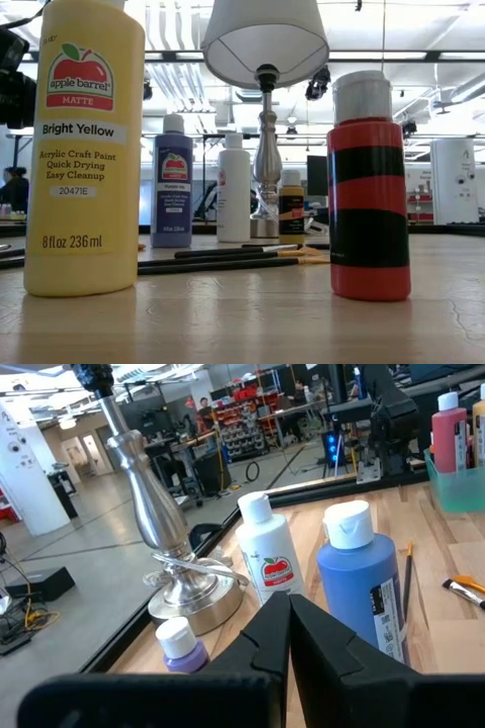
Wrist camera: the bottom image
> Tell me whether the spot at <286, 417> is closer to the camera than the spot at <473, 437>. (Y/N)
N.
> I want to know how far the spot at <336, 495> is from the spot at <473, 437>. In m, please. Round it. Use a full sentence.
A string stretched from the spot at <336, 495> to the spot at <473, 437> would measure 0.3 metres.
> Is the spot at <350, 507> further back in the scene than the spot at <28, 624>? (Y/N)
N.
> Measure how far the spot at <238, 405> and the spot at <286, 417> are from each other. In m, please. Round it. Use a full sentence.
A string stretched from the spot at <238, 405> to the spot at <286, 417> would measure 0.7 metres.
